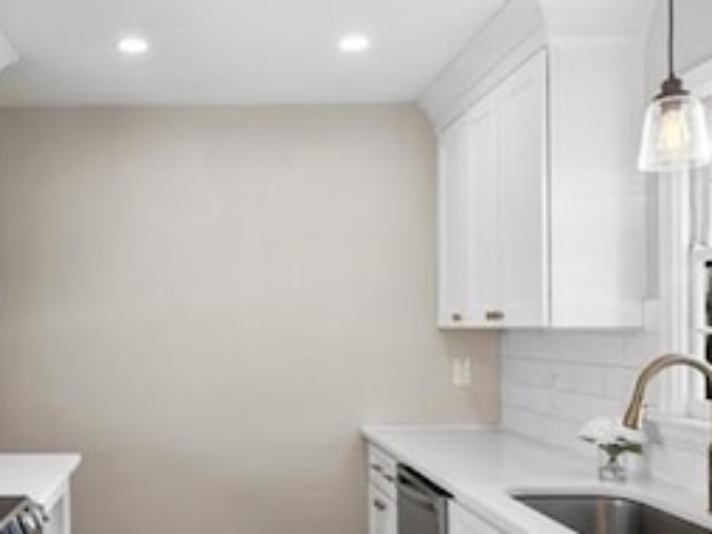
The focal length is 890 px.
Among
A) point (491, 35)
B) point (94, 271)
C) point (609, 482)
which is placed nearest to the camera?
point (609, 482)

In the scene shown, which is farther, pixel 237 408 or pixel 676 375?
pixel 237 408

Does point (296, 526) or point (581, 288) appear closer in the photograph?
point (581, 288)

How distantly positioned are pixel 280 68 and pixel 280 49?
247 mm

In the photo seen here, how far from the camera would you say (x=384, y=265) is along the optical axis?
4.32 metres

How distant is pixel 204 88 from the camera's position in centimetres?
397

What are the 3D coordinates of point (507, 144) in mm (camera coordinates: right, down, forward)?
(528, -436, 3472)

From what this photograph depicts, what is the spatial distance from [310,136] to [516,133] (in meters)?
1.21

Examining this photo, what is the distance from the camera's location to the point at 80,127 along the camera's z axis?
13.4ft

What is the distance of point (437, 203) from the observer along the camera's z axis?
4.36m

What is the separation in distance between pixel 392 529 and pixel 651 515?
126 centimetres

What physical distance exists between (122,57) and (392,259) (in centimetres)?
159

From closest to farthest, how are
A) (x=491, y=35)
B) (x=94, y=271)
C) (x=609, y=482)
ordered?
(x=609, y=482) < (x=491, y=35) < (x=94, y=271)

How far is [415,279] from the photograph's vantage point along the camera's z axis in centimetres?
434

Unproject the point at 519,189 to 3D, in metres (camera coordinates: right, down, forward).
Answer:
(0.56, -0.26, 3.37)

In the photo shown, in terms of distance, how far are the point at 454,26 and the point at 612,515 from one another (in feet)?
5.82

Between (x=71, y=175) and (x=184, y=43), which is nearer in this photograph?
(x=184, y=43)

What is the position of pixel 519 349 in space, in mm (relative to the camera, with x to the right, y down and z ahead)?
(701, 384, 4145)

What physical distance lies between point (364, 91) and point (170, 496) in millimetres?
2064

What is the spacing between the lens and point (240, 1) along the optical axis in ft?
9.82

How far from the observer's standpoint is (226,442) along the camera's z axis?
13.5ft

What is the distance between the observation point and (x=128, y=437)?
4022 mm

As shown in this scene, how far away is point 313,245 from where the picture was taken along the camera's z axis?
4267 mm
